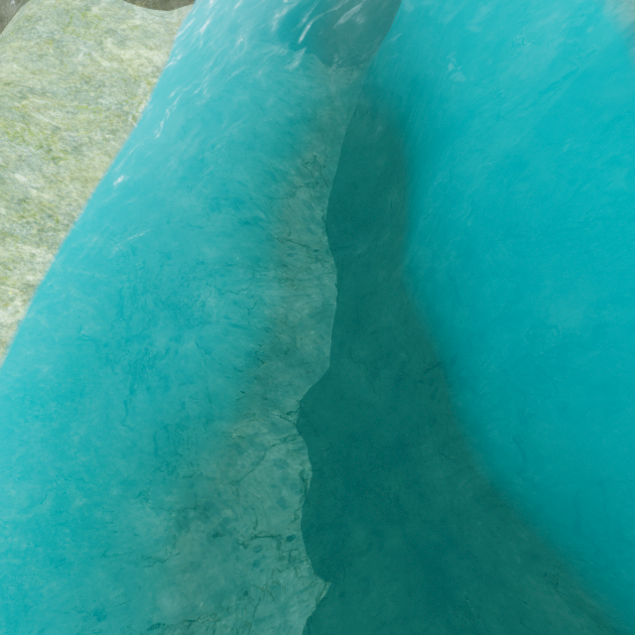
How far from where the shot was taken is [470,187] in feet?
23.9

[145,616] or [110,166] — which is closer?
[145,616]

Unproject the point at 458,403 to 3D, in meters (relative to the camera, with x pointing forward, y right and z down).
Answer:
(7.81, 3.48, 2.11)

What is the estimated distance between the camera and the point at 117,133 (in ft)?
40.5

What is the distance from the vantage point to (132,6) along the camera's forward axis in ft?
48.0

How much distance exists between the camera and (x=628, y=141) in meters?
5.06

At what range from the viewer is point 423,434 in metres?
10.5

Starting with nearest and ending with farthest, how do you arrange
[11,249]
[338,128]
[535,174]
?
[535,174]
[11,249]
[338,128]

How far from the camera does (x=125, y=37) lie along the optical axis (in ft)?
45.6

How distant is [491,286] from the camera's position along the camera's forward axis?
21.5ft

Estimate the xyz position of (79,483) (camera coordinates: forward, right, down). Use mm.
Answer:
(9578, -7169, 5014)

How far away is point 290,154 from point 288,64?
5146 mm

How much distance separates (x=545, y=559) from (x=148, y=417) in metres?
11.0

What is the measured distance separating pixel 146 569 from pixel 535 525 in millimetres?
10635

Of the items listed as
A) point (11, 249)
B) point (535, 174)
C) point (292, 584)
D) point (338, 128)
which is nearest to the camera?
point (535, 174)

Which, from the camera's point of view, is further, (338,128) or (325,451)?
(338,128)

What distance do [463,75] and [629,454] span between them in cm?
900

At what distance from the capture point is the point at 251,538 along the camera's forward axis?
33.8ft

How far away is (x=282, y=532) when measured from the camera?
10.7 metres

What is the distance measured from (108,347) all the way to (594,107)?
13951 mm

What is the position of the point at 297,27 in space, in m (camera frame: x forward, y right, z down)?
(17.30, -1.11, -15.81)

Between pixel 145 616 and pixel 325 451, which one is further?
pixel 325 451

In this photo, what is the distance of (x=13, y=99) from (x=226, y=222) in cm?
879
